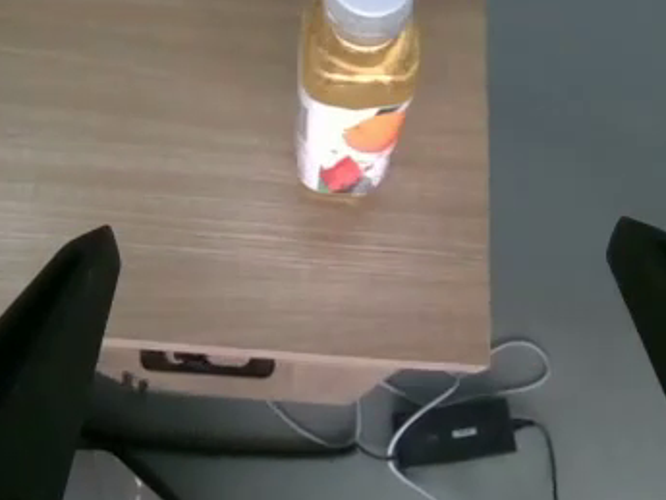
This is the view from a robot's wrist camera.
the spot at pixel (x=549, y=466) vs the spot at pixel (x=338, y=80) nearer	the spot at pixel (x=338, y=80)
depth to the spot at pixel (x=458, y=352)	41.4cm
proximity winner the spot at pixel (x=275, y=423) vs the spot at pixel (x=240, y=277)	the spot at pixel (x=240, y=277)
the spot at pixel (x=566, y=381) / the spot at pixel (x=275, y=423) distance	53.0cm
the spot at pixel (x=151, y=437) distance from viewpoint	103.0cm
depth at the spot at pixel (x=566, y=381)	114.7cm
